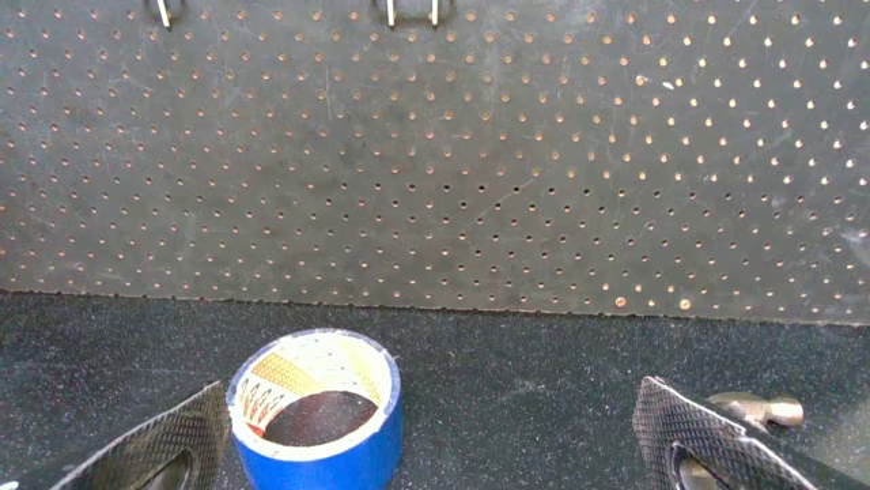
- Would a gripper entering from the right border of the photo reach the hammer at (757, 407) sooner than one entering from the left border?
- yes
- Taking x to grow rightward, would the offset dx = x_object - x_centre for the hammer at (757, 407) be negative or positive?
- positive
